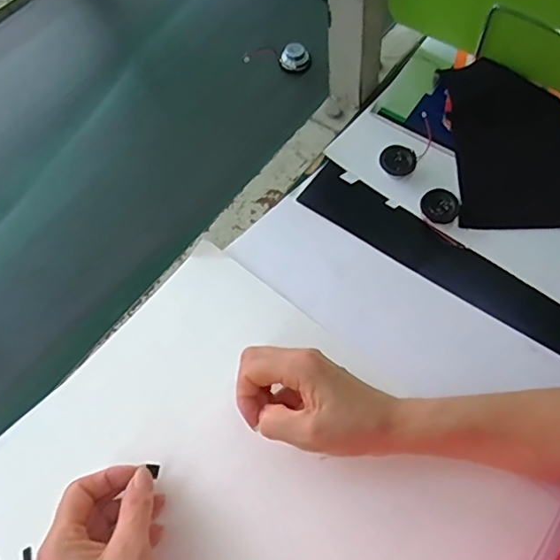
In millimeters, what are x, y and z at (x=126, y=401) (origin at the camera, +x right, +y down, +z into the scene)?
(-129, 103, 484)

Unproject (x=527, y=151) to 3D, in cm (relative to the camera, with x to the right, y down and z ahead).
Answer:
(26.0, -13.5, 54.5)

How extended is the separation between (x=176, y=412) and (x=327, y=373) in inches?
6.50

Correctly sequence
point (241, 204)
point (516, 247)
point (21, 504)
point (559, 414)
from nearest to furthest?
point (559, 414) → point (21, 504) → point (516, 247) → point (241, 204)

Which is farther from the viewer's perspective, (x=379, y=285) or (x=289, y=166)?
(x=289, y=166)

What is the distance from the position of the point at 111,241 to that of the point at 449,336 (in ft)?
1.212

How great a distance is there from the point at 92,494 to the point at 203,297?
18.1 centimetres

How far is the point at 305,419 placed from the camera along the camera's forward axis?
0.369 meters

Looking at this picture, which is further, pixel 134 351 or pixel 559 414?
pixel 134 351

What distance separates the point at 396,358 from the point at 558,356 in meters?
0.137

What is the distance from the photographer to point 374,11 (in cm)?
50.2

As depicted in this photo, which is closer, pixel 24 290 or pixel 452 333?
pixel 452 333

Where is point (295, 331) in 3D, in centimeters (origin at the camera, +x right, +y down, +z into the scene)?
(1.5, 4.6, 49.1)

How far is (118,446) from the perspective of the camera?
18.52 inches

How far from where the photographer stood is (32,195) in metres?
0.579

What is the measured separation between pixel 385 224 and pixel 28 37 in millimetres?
505

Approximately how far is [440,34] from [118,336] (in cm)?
51.3

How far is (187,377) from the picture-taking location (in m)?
0.495

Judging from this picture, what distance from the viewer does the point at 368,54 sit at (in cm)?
53.0

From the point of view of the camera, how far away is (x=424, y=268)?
491 mm

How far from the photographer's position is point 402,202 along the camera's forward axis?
0.523 m

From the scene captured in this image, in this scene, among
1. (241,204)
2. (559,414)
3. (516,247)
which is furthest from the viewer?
(241,204)

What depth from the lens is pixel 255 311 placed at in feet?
1.641
